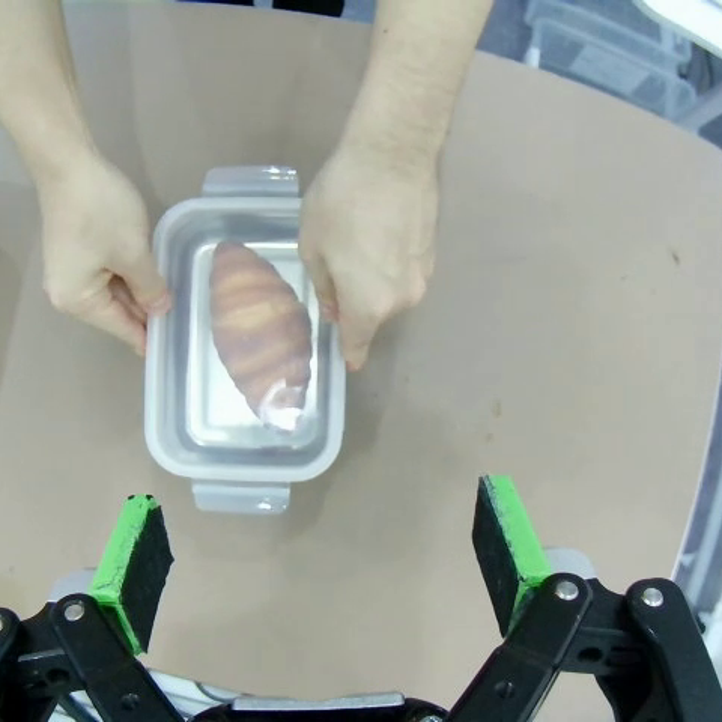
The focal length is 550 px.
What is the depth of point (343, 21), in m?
0.42
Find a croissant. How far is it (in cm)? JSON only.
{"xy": [257, 316], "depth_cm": 36.3}
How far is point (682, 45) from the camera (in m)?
1.19
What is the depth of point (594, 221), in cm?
41.6
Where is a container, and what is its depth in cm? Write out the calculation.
Position in the image: (241, 458)
Endpoints: (241, 511), (251, 167)
Span in the image = sqrt((251 - 241)**2 + (511 - 167)**2) = 344 px
Physical span ~ 25.9 cm
Distance = focal length * physical span / span in the image = 550 * 25.9 / 344 = 41.4 cm
